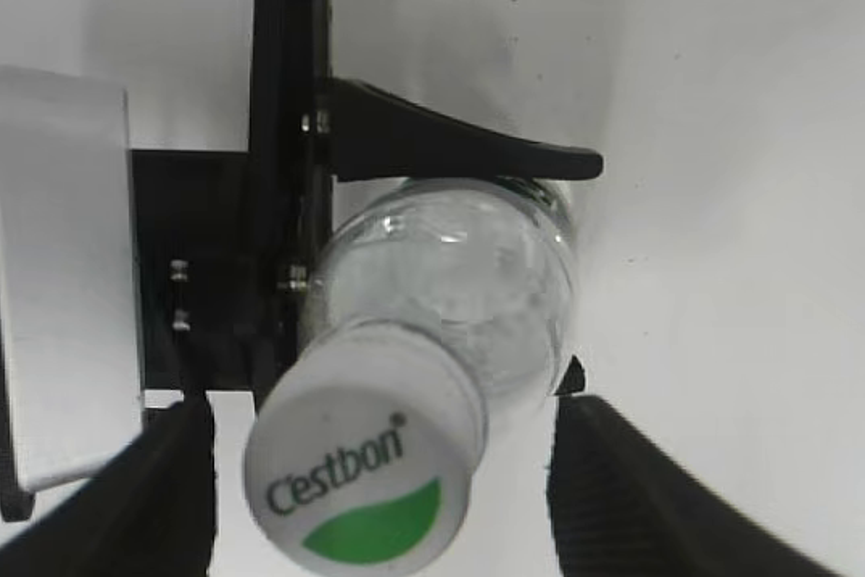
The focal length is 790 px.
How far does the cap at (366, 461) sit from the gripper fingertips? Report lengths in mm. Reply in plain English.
Distance is 25 millimetres.
